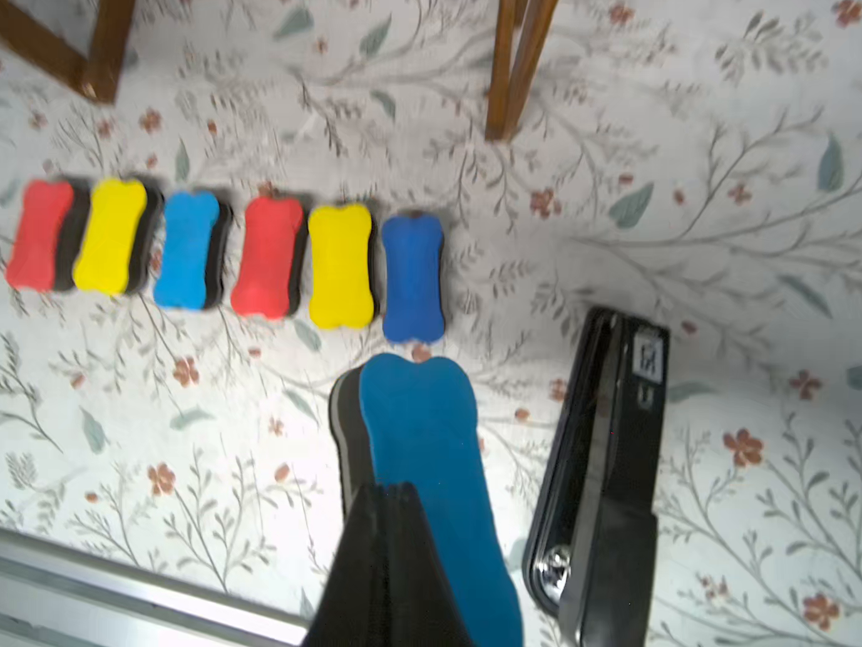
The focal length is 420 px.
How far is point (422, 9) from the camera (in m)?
0.292
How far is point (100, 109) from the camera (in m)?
0.316
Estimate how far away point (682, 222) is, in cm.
25.3
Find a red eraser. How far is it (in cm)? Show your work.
Location: (265, 290)
Edges: (242, 255), (298, 260)
Apparent size = √((298 - 242)² + (260 - 255)²) = 56 px
Actual size ≈ 3.6 cm
Distance = focal length × actual size / apparent size = 420 × 3.6 / 56 = 27.0 cm
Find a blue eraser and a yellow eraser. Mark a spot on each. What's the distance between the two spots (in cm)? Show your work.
Blue eraser: at (410, 235), depth ≈ 25.0 cm
Yellow eraser: at (340, 225), depth ≈ 25.8 cm
Difference across the image ≈ 4.3 cm
Depth difference = 25.8 - 25.0 = 0.8 cm
Total distance = √(difference across the image² + depth difference²) = √(4.3² + 0.8²) = 4.4 cm
